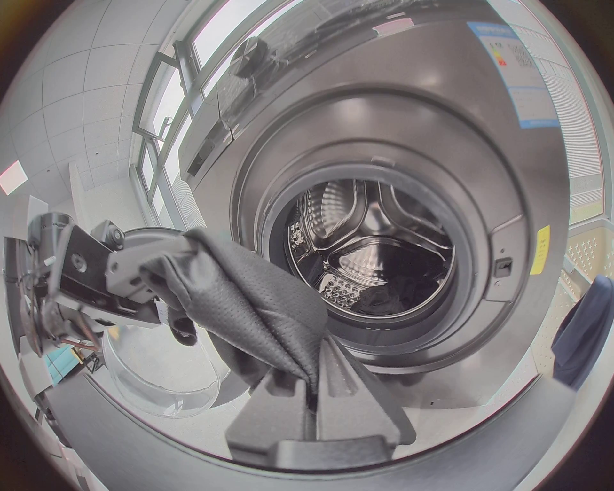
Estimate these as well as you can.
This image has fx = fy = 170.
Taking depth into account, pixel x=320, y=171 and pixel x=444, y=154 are 12.5 cm apart.
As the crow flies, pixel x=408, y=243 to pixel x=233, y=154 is 46.6 cm.
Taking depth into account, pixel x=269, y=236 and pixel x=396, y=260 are 39.0 cm apart.
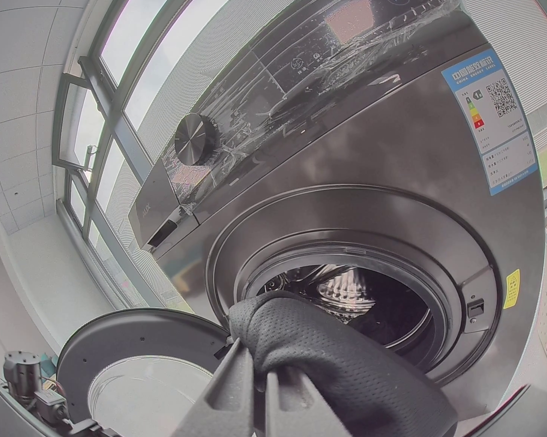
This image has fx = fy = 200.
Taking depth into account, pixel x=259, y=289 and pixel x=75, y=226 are 414.4 cm apart.
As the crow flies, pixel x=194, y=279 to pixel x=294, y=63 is 35.1 cm.
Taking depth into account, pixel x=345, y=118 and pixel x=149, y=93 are 159.4 cm apart.
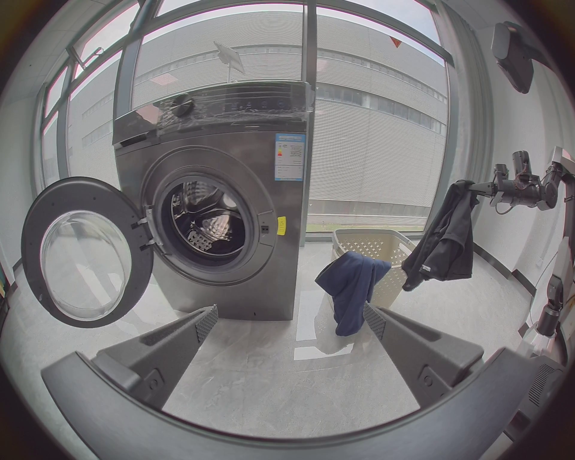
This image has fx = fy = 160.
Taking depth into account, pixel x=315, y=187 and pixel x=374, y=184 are 51.3 cm apart.
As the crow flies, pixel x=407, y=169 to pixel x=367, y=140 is 49.4 cm.
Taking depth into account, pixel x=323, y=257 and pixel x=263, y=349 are 73.2 cm apart.
